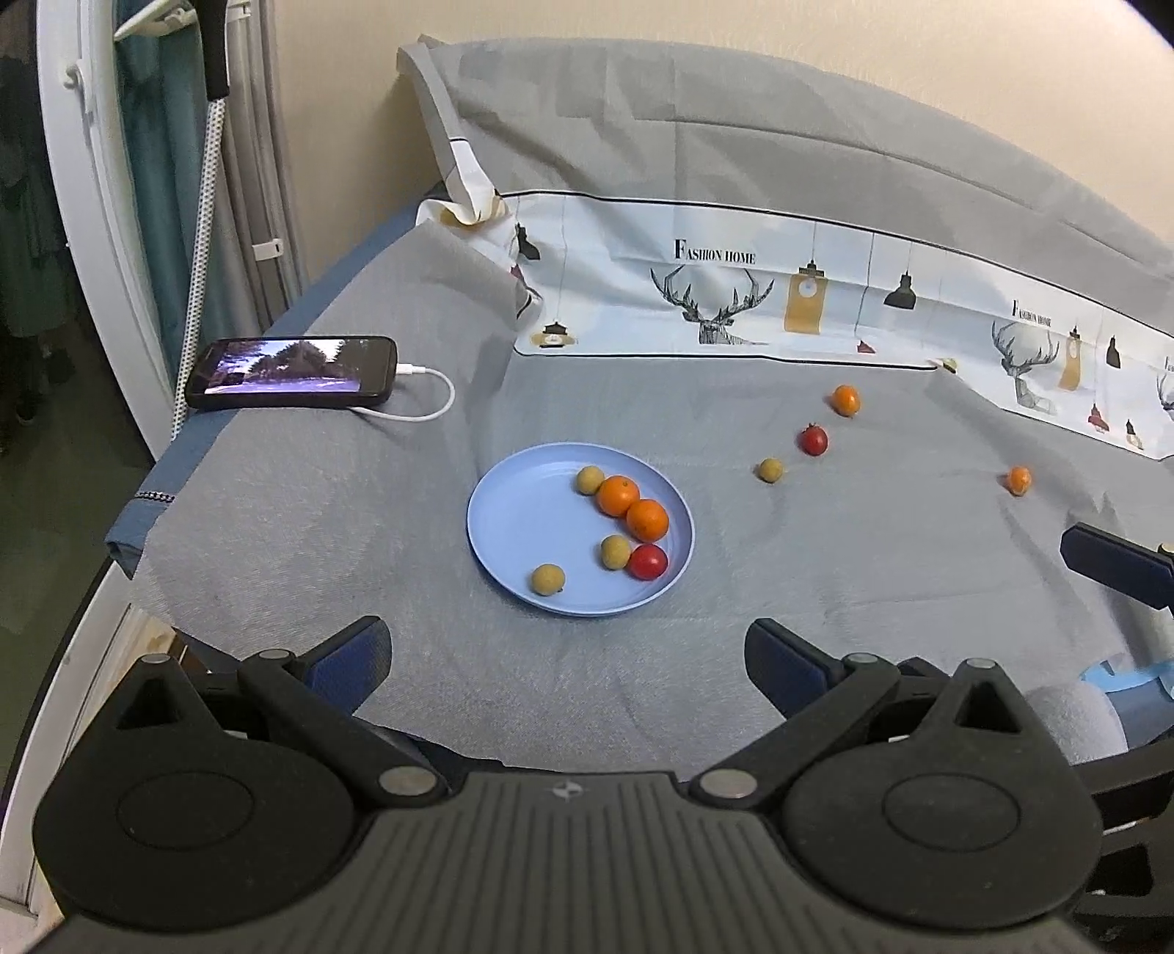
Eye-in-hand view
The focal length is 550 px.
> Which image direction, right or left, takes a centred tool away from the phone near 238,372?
right
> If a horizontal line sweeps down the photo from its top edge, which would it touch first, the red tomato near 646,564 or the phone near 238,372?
the phone
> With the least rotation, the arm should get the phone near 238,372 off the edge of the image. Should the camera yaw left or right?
right
